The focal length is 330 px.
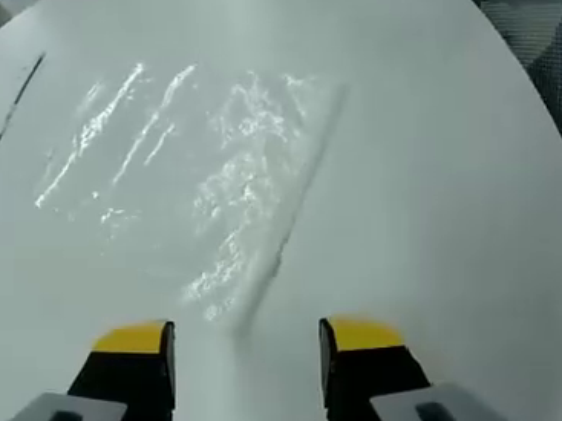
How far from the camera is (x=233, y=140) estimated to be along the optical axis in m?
0.210

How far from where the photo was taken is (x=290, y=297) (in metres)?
0.163

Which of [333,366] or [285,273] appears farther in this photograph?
[285,273]

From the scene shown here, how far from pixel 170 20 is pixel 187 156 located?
20.2 centimetres

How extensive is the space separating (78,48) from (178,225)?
0.347 metres

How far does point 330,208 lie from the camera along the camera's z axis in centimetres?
17.7

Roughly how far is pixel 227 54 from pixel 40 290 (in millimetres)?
250

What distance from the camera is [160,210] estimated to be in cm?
20.2

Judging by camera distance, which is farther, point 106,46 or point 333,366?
point 106,46

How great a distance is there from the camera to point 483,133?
0.170 metres

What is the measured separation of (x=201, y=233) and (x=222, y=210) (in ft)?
0.061

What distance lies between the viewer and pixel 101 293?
186 mm

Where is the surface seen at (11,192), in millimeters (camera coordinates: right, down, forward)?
(-280, -10, 255)

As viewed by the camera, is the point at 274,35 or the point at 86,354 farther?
the point at 274,35

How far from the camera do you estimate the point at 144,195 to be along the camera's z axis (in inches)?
8.25

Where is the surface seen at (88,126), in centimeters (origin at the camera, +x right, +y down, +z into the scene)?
(-18.0, -7.6, 25.9)

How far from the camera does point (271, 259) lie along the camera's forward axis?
173 mm

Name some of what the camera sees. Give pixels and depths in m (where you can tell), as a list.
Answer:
- zip strip [290, 208]: 0.182 m
- clear plastic zip bag [182, 163]
